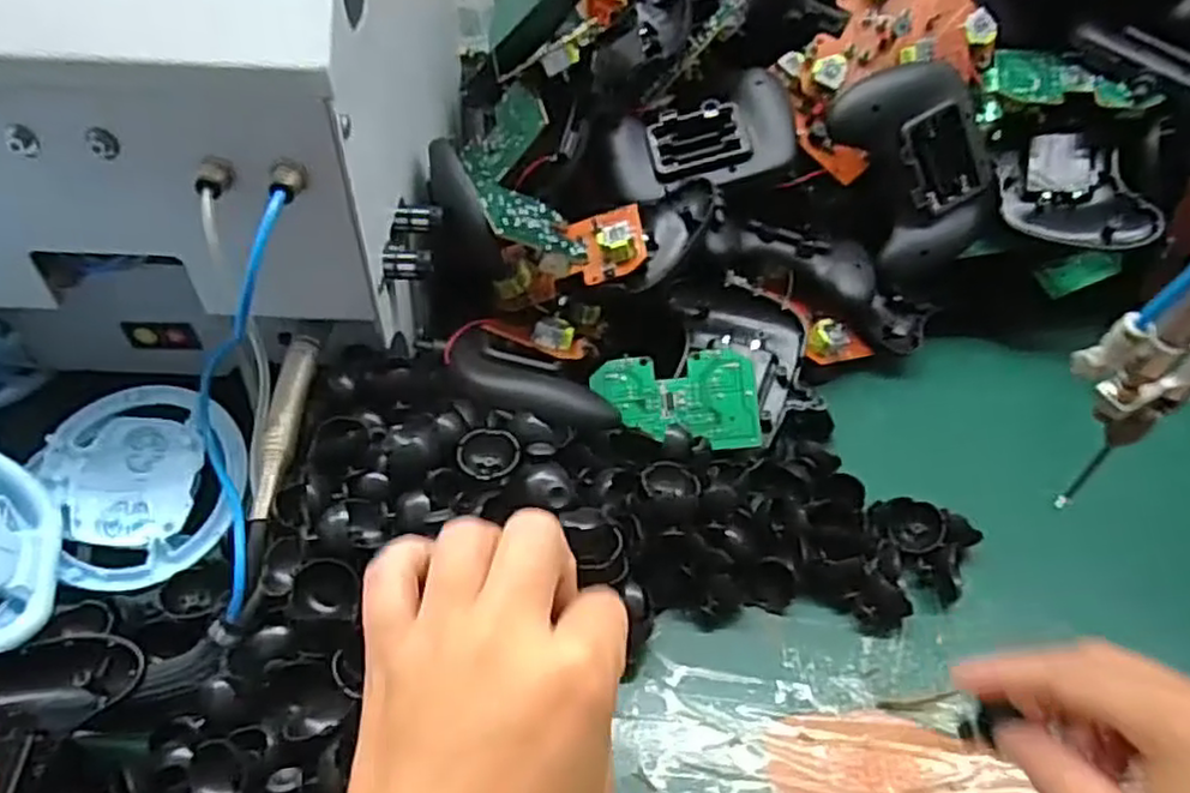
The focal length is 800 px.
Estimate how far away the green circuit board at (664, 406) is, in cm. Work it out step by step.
Edges: (589, 387), (756, 370)
Actual span ~ 9.1 cm
Span in pixels = sqrt((756 - 589)**2 + (387 - 370)**2) = 168 px
Distance from the camera = focal length * actual span / span in pixels = 800 * 9.1 / 168 = 43.3 cm
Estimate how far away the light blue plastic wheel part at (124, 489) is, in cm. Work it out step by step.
Edges: (26, 466), (247, 466)
Actual span ~ 11.0 cm
Span in pixels = 247 - 26 = 221 px
Distance from the camera = focal length * actual span / span in pixels = 800 * 11.0 / 221 = 39.8 cm
